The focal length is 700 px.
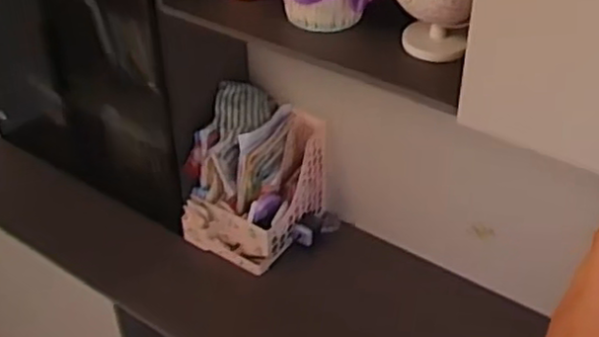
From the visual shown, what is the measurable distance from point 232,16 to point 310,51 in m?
0.20

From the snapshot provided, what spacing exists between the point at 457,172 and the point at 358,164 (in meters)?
0.29

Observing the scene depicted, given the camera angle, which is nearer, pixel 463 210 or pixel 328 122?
pixel 328 122

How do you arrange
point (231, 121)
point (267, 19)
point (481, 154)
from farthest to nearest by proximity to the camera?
point (481, 154) → point (231, 121) → point (267, 19)

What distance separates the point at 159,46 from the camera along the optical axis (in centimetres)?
154.3

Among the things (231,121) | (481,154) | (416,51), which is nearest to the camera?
(416,51)

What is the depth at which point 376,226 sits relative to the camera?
6.845ft

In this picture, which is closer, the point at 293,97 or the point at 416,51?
the point at 416,51

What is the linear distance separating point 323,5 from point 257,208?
609 mm

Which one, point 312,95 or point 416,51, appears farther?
point 312,95

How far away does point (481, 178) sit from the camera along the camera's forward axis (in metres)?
1.99

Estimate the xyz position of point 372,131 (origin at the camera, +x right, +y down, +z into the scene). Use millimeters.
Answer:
(193, -96, 1846)

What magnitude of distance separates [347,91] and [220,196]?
16.84 inches

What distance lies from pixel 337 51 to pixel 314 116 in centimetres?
28.9

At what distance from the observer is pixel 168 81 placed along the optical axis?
1620 millimetres

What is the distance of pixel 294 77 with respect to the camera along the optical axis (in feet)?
5.74

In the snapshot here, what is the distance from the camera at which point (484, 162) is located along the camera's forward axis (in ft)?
6.42

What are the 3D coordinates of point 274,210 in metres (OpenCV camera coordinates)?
(-0.062, 0.107, 1.784)

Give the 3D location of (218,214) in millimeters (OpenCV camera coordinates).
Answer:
(-208, 119, 1836)

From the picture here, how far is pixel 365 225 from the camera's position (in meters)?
2.06

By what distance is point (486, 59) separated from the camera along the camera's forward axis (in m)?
1.08

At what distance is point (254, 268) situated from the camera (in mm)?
1856

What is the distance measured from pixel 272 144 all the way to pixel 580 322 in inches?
55.46
